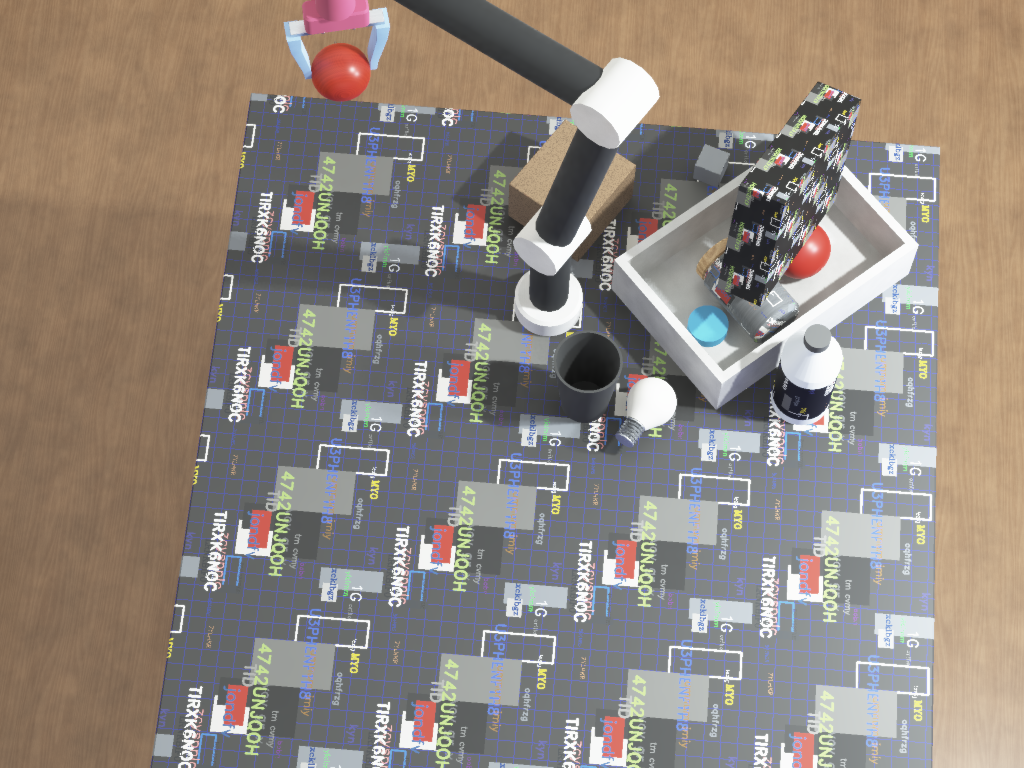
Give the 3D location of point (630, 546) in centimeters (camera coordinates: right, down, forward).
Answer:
(13.6, 18.6, 280.2)

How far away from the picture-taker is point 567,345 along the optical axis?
279.9cm

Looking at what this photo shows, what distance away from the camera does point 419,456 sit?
9.335 ft

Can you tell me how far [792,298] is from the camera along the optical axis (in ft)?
9.424

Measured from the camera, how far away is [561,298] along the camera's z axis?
286.5 cm

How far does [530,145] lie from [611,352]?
351mm

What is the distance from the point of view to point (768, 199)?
2686mm

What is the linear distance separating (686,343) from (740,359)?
0.065 meters

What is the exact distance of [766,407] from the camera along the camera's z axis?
9.438 feet

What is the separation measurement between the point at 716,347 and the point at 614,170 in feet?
0.800

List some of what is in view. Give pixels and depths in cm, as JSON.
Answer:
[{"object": "box", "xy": [788, 193], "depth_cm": 269.1}, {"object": "cap", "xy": [708, 325], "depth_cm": 290.0}]

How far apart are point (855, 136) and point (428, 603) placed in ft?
5.033

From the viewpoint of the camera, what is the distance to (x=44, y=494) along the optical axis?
3714 mm

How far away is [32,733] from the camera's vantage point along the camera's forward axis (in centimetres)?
355.8

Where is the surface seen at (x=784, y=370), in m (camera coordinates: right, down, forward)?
(0.310, -0.015, 2.777)

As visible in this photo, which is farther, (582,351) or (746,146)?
(746,146)

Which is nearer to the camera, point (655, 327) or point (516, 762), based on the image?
point (516, 762)

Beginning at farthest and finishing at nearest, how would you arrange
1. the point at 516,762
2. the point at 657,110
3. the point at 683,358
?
1. the point at 657,110
2. the point at 683,358
3. the point at 516,762
